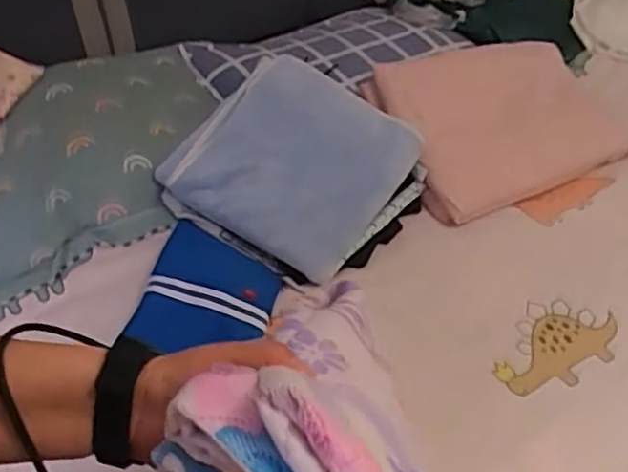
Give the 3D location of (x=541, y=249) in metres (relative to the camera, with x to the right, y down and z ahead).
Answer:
(0.391, 0.024, 1.156)

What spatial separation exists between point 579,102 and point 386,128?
0.444 meters

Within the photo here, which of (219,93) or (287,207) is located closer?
(287,207)

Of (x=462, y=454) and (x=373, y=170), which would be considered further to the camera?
(x=373, y=170)

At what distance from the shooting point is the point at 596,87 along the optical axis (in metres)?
1.388

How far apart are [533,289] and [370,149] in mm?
358

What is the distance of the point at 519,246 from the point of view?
1.160m

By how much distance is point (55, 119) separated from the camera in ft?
3.737

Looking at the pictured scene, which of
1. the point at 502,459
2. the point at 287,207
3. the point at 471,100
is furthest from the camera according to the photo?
the point at 471,100

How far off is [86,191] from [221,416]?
87.1cm

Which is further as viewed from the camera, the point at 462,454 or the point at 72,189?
the point at 72,189

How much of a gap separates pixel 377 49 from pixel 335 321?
3.372ft

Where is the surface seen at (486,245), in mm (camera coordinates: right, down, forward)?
(296, 16, 1157)

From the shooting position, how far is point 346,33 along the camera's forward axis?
1.417 metres

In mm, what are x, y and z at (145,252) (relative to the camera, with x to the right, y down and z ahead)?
(-284, 28, 1129)

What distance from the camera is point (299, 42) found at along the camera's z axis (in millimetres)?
1391

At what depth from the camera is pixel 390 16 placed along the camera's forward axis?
1425 millimetres

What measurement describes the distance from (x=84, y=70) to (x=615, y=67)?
1141mm

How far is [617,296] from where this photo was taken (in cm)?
107.6

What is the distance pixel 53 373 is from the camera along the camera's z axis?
401 mm

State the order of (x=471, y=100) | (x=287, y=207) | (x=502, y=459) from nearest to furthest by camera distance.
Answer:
(x=502, y=459) → (x=287, y=207) → (x=471, y=100)

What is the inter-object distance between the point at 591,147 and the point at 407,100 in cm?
36.2

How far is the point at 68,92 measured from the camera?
1179 mm
